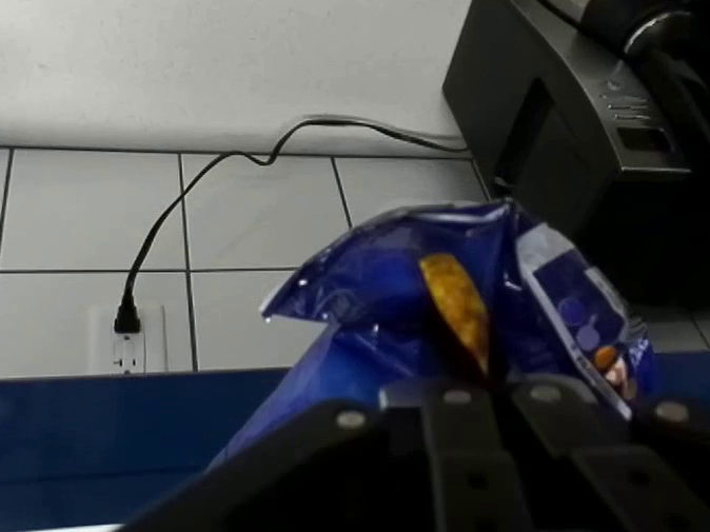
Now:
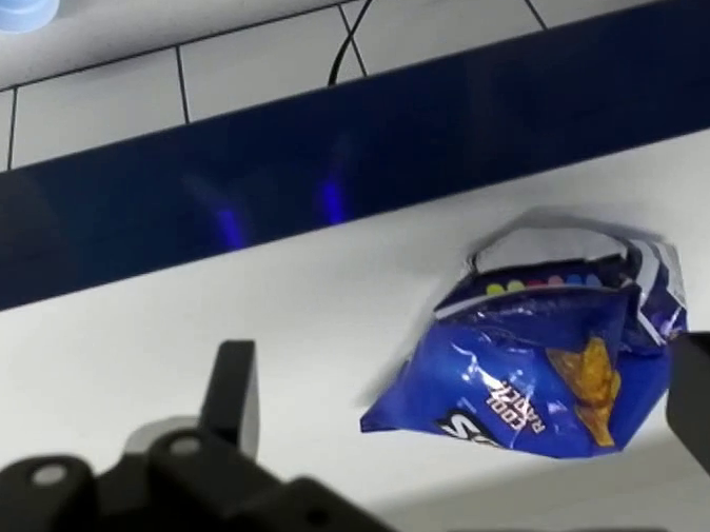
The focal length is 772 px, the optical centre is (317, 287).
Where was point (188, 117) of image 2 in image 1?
[3, 226]
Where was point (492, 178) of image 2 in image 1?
hidden
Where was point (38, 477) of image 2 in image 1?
on the gripper
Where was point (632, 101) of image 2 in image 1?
hidden
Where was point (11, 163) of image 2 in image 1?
out of view
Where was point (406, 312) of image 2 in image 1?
out of view
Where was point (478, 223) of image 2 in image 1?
out of view
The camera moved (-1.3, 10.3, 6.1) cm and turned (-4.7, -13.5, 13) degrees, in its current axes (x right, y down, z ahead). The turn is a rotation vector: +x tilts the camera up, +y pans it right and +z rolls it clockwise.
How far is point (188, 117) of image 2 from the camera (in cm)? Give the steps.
In image 1: (3, 226)
Lens distortion: small
Without the rotation = (3, 226) rotated by (4.7, 13.5, -13) degrees = (185, 216)
Shift in y = 216 - 117 = 99 px
Pixels from centre = 216 - 287 = -71 px
Depth = (focal length · move down - pixels from centre · move ahead) / shift = (772 · 10.3 - (-71) · 6.1) / 99 = (7951.6 - (-433.1)) / 99 = 8384.7 / 99 = 84.7 cm
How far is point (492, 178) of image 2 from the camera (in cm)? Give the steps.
In image 1: hidden, so can't triangulate
Depth by eye ≈ 26.0 cm
